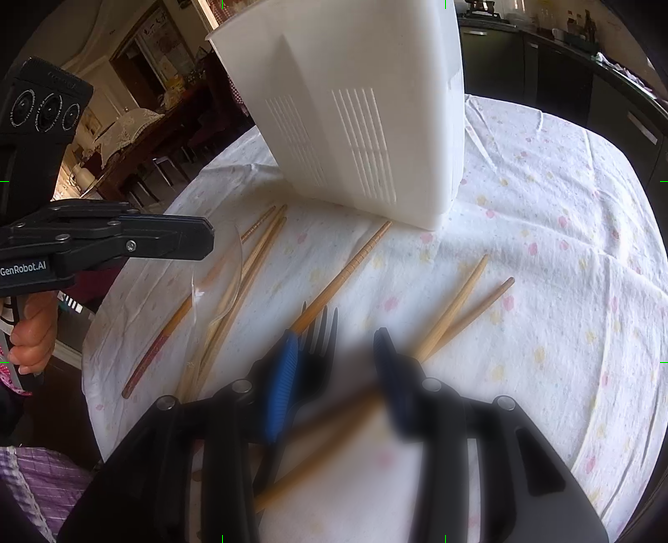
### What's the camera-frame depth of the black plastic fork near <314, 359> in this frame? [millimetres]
Roughly 136 millimeters from the viewpoint.

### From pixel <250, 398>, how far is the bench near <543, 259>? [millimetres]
Estimated: 174 millimeters.

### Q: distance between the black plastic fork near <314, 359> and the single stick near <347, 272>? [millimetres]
That's roughly 57 millimeters.

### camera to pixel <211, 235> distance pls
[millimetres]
The depth is 112 millimeters.

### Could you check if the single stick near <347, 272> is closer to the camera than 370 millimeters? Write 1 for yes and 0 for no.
1

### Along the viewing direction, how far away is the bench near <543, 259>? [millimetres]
About 121 millimeters.

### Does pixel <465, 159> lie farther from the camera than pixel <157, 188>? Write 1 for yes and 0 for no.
0

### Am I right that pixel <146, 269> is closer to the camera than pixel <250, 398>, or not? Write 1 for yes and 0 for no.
0

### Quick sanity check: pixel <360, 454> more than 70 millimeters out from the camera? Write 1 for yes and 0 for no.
1

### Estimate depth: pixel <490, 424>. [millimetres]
Depth: 60 millimeters.

